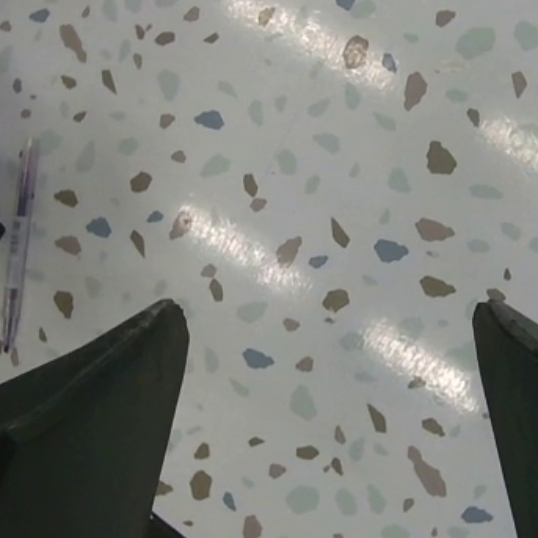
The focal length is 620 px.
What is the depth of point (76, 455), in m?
0.087
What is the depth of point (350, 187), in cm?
35.0
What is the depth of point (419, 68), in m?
0.338
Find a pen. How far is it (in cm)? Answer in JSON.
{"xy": [30, 156], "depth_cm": 41.3}
